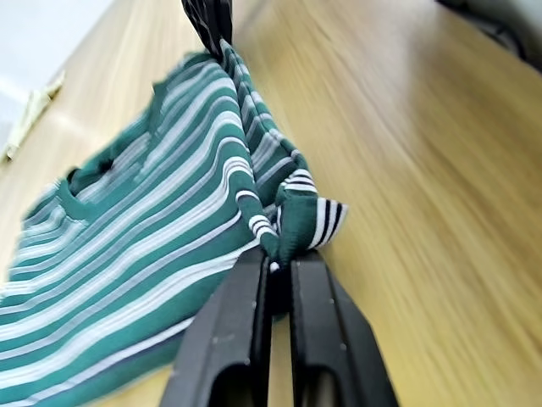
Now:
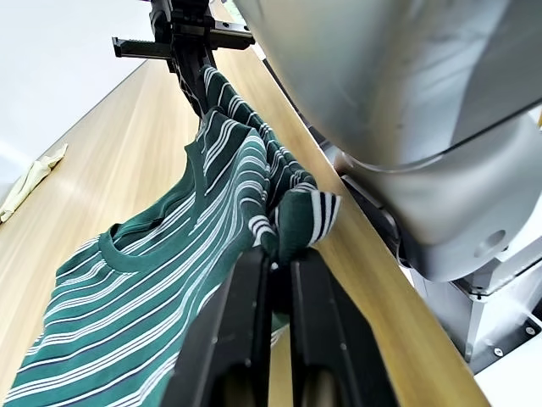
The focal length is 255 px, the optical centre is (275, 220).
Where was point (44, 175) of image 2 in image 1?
[44, 106]
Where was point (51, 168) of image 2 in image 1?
[50, 97]
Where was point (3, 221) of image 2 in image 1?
[10, 157]
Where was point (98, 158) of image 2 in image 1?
[96, 77]
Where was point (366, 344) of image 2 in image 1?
on the gripper
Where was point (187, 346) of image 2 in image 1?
on the gripper
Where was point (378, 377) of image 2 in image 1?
on the gripper
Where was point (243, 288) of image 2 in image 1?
on the gripper
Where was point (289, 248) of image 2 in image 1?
on the gripper
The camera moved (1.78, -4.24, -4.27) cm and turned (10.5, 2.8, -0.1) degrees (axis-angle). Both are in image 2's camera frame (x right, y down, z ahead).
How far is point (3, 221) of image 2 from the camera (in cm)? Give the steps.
Match in image 1: (10, 157)
Lens distortion: small
Corrected for the turn = (10, 157) rotated by (-10.5, -2.8, 0.1) degrees = (-9, 202)
Shift in y = 202 - 221 = -19 px
Pixels from centre = 202 - 220 = -18 px
Depth = (focal length * move down - pixels from centre * move ahead) / shift = (255 * (-4.24) - (-18) * (-4.27)) / (-19) = (-1081.2 - 76.86) / (-19) = -1158.06 / (-19) = 61.0 cm
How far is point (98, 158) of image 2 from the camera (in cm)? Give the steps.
Match in image 1: (96, 77)
Lens distortion: small
Corrected for the turn = (96, 77) rotated by (-10.5, -2.8, 0.1) degrees = (93, 129)
Shift in y = 129 - 158 = -29 px
Pixels from centre = 129 - 220 = -91 px
Depth = (focal length * move down - pixels from centre * move ahead) / shift = (255 * (-4.24) - (-91) * (-4.27)) / (-29) = (-1081.2 - 388.57) / (-29) = -1469.77 / (-29) = 50.7 cm
